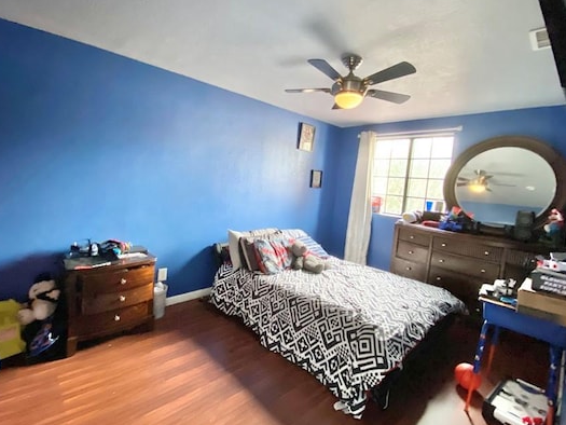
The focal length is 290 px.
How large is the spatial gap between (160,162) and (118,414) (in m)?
2.00

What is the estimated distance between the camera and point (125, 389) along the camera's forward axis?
6.06 ft

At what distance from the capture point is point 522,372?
2362mm

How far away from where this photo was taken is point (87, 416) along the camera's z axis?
1628 mm

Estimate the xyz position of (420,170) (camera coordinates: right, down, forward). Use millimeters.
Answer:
(1824, -556, 3902)

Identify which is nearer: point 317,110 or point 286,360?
point 286,360

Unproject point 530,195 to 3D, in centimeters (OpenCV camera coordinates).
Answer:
(253, -18, 304)

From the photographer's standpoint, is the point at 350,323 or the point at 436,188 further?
the point at 436,188

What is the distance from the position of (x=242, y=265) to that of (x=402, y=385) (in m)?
1.67

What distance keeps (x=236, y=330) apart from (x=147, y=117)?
2.11 metres

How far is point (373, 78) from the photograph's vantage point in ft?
6.45

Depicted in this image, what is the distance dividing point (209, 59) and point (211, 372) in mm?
2414

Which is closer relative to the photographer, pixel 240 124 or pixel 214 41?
pixel 214 41

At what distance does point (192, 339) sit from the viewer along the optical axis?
2.47 meters

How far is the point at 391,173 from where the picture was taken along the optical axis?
420 centimetres

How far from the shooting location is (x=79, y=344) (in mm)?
2231

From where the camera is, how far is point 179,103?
9.32 feet

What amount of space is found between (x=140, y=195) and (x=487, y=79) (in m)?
3.17

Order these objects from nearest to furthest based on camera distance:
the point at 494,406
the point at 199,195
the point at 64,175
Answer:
the point at 494,406 → the point at 64,175 → the point at 199,195

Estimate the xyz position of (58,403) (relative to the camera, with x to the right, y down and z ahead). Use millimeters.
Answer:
(-1284, 1092, 1696)

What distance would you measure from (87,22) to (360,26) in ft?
5.91

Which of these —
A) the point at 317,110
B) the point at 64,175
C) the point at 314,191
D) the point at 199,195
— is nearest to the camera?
the point at 64,175

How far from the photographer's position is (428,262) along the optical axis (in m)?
3.32
